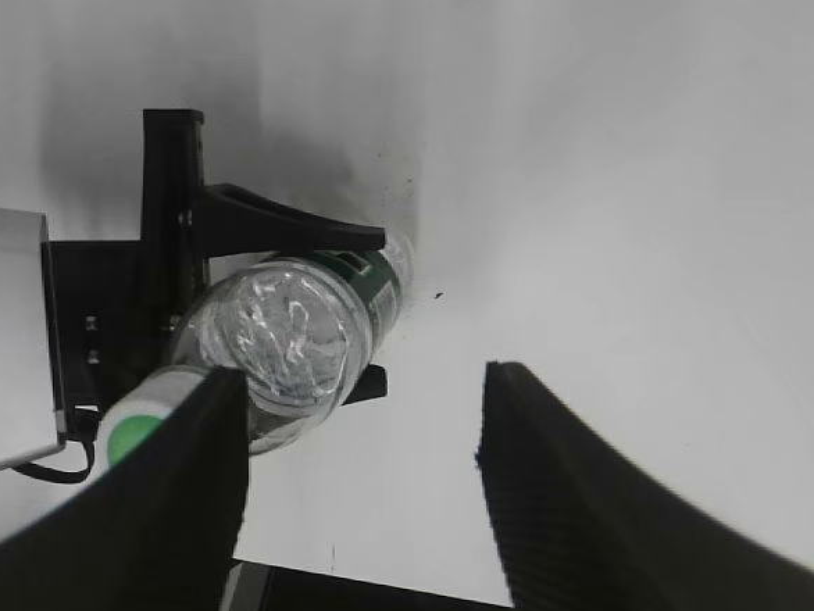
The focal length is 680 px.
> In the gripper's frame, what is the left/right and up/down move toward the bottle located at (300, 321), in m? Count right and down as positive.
-0.020, 0.036
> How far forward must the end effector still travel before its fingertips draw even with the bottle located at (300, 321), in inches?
4.0
